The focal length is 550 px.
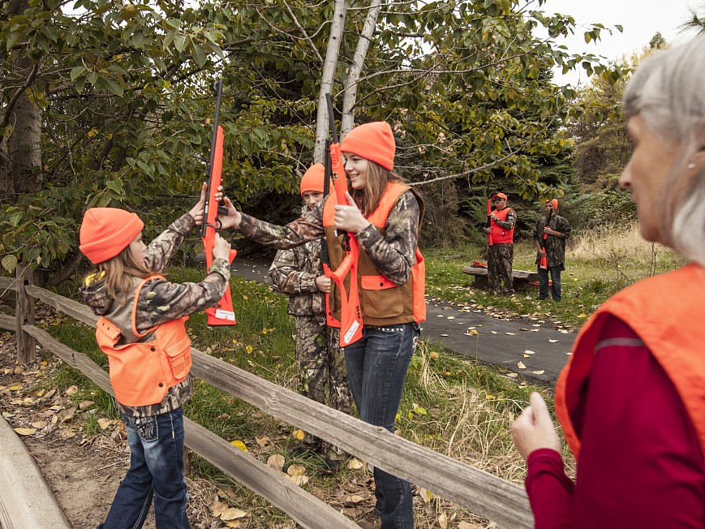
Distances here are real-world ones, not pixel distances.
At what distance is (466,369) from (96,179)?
4.07m

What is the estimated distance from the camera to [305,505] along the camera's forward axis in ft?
8.73

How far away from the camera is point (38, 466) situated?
147 inches

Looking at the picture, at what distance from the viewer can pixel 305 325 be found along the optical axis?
4.07m

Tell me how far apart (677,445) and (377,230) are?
1888 mm

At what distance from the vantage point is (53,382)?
5.31m

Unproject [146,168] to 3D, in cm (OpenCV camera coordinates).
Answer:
(-163, -76, 423)

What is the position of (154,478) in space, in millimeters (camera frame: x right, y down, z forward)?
(-907, 978, 2479)

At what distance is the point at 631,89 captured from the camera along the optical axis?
3.16 ft

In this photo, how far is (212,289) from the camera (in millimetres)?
2557

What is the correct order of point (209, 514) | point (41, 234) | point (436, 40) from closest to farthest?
point (209, 514) < point (41, 234) < point (436, 40)

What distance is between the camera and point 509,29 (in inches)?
180

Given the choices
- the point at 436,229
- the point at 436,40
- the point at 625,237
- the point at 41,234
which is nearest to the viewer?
the point at 41,234

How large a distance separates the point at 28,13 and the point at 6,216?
1.66m

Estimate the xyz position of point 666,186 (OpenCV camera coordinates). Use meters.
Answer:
(0.47, -0.12, 0.87)

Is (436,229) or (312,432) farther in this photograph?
(436,229)

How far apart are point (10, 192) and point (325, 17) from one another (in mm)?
4036

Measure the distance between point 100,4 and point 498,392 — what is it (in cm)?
457

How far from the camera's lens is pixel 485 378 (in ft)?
17.9

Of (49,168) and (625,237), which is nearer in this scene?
(49,168)

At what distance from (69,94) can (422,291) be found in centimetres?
554

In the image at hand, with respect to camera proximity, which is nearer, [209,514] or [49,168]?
[209,514]

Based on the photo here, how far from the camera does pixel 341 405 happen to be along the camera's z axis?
406cm
